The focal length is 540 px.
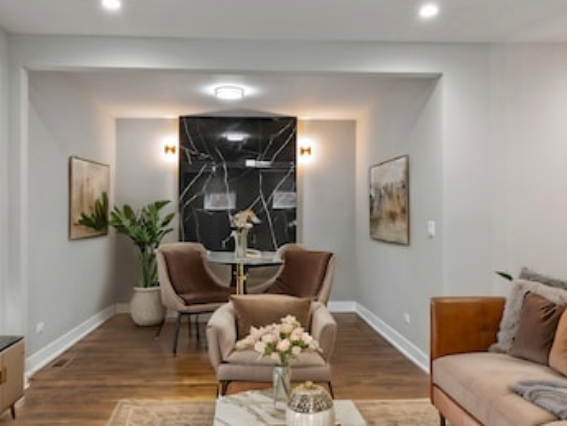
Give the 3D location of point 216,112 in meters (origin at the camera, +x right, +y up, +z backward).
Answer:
(-0.89, 1.31, -7.05)

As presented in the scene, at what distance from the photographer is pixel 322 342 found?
11.5 feet

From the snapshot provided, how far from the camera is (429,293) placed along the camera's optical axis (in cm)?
467

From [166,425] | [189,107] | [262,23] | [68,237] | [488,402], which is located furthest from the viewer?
[189,107]

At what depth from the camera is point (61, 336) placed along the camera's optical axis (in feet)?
16.8

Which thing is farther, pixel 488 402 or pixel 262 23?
pixel 262 23

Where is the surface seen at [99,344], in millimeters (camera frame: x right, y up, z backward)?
(-1871, -1334, -5357)

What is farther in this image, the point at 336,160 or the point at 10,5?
the point at 336,160

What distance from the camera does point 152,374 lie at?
4407 millimetres

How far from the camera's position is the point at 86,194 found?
19.6 feet

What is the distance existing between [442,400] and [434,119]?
2335mm

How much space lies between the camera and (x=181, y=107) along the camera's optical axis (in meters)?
6.64

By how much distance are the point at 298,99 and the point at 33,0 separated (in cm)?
334

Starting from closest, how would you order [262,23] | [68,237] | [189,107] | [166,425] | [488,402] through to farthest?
[488,402] < [166,425] < [262,23] < [68,237] < [189,107]

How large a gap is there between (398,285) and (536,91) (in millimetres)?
2220

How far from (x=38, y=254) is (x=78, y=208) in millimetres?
1092

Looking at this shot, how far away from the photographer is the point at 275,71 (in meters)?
4.32

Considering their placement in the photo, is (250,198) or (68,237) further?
(250,198)

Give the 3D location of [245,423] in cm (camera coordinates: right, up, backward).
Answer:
(-17, -93, -235)

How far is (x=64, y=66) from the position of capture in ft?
13.6

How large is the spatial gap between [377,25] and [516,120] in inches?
57.5

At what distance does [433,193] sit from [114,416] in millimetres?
3038

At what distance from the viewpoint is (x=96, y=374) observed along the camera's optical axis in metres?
4.38
